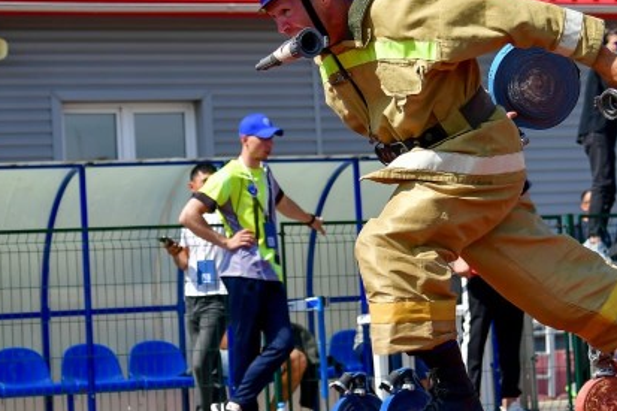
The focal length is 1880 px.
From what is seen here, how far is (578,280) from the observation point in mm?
7544

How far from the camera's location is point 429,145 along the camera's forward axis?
7367 mm

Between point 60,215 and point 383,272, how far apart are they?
1011 centimetres

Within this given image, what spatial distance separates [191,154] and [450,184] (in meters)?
14.6

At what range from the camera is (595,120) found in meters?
15.7

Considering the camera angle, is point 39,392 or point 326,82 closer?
point 326,82

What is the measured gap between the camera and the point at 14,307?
15688 mm

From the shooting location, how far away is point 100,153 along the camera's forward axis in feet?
70.2

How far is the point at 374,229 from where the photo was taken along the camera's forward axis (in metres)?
7.42

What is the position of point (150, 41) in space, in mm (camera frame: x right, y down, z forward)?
(-1812, -1882, 21469)

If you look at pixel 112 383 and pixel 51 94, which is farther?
pixel 51 94

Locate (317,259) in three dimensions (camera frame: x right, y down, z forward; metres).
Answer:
(0.08, 0.48, 16.95)

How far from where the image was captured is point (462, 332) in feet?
49.6

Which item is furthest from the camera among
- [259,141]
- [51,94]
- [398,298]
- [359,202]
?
[51,94]

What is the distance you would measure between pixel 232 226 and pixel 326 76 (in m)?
5.55

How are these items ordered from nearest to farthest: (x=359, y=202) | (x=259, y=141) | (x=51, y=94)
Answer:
(x=259, y=141) < (x=359, y=202) < (x=51, y=94)

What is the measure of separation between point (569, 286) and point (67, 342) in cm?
891

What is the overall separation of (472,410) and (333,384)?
117 inches

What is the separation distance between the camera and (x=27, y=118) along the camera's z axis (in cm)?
2090

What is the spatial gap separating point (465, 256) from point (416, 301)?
0.42m

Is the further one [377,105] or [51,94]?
[51,94]

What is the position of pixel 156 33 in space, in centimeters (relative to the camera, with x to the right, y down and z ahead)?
(-175, -197, 2150)

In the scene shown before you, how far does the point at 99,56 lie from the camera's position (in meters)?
21.2
